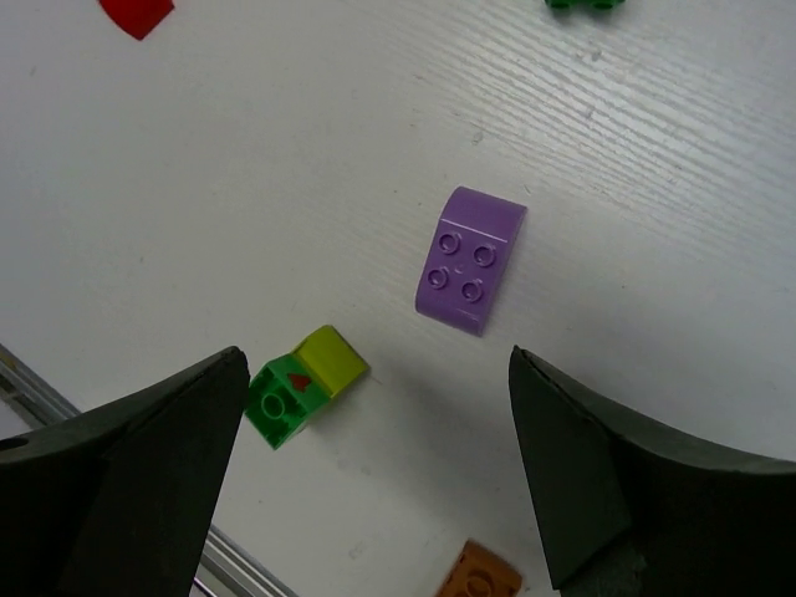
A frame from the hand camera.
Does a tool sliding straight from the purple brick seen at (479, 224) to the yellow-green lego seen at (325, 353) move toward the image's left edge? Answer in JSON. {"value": "yes"}
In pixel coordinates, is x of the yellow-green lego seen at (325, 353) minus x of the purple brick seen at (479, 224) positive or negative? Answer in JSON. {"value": "negative"}
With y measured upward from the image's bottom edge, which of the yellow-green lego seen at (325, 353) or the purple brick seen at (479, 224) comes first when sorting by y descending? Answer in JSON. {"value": "the purple brick"}
